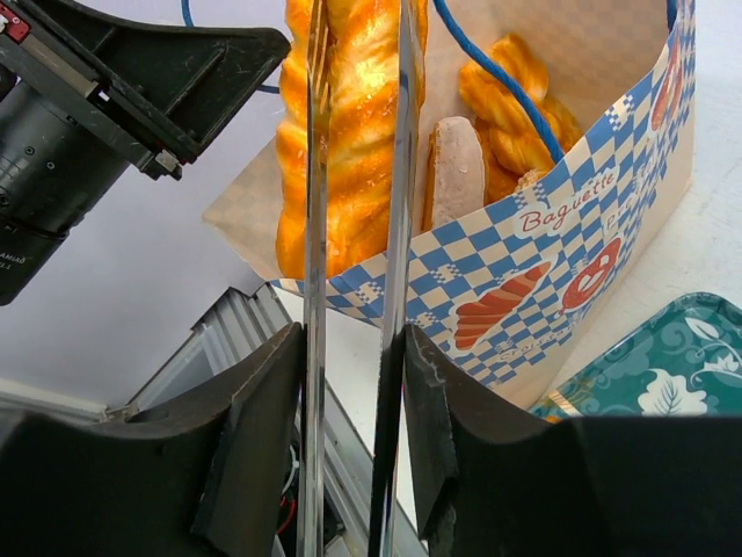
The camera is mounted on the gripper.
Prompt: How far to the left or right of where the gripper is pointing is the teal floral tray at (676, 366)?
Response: Roughly 0.245m to the right for the teal floral tray at (676, 366).

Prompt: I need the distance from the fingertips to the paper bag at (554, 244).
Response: Around 0.120m, I'd say.

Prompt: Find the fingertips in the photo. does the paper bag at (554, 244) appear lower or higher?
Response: The paper bag at (554, 244) is higher in the photo.

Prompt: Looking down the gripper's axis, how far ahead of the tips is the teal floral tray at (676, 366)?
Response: Close to 0.093m.

